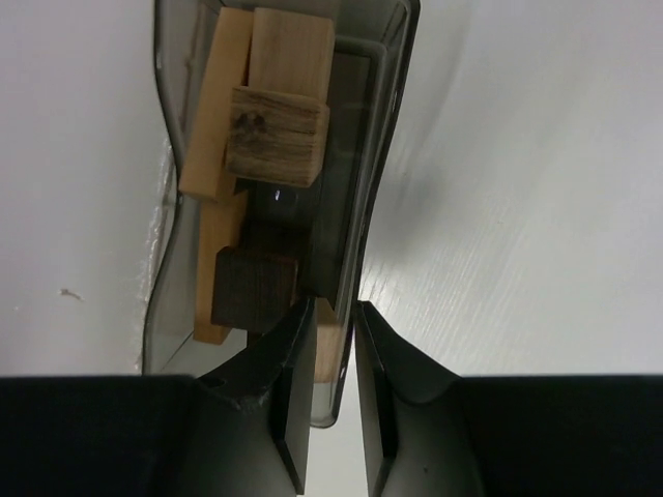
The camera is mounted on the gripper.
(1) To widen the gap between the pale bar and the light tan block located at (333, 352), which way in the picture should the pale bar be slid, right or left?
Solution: Left
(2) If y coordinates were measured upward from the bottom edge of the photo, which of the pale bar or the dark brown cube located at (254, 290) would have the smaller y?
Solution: The dark brown cube
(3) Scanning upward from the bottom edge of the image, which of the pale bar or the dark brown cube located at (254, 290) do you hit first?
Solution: The dark brown cube
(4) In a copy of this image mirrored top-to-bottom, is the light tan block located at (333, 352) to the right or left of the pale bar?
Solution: Right
